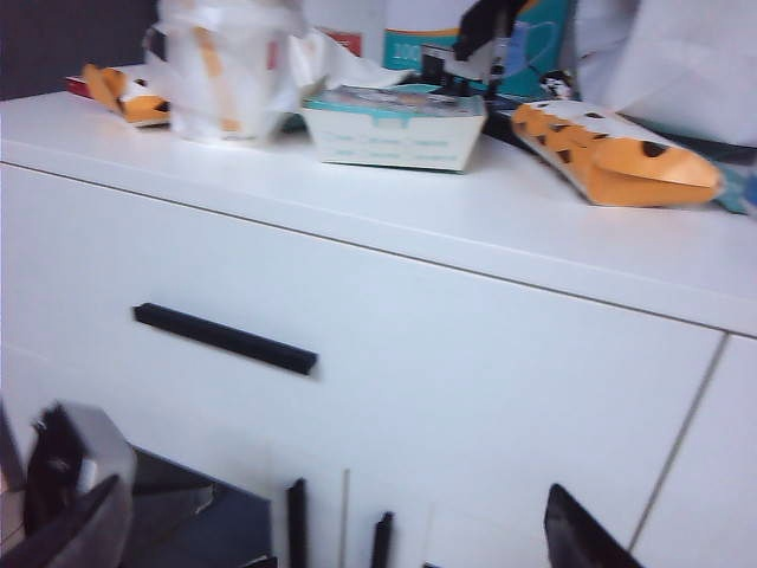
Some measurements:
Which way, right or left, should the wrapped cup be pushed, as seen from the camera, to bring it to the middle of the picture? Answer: right
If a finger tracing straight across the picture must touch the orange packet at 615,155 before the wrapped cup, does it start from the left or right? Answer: right
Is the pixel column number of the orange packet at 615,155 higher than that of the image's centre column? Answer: yes
